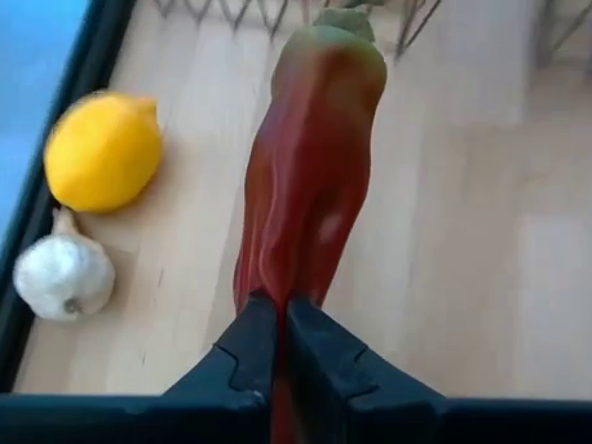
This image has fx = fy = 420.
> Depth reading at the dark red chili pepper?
About 10.3 centimeters.
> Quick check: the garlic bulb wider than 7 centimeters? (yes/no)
No.
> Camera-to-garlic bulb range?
About 19.2 centimeters.
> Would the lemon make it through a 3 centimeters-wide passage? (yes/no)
No.
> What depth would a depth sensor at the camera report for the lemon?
About 20.5 centimeters.
